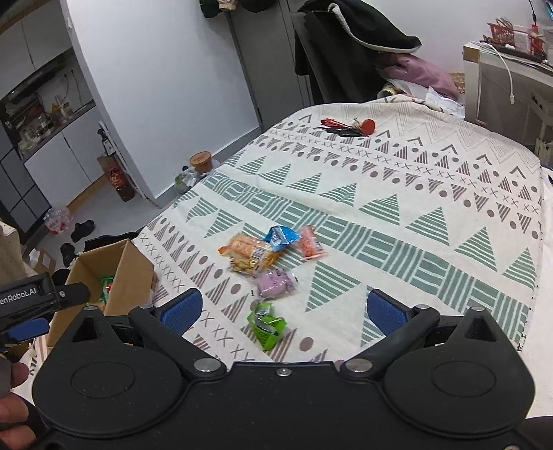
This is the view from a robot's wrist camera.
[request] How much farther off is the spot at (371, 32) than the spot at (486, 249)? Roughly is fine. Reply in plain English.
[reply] Roughly 33 cm.
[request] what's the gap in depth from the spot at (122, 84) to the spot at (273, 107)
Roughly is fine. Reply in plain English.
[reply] 60 cm, approximately.
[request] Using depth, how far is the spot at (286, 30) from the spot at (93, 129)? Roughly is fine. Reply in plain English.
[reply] roughly 195 cm
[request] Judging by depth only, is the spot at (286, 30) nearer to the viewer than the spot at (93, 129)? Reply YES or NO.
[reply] YES.
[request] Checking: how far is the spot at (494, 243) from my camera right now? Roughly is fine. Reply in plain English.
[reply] Roughly 29 cm.
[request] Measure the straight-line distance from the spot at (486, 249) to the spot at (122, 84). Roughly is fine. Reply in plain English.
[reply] It comes to 157 cm.
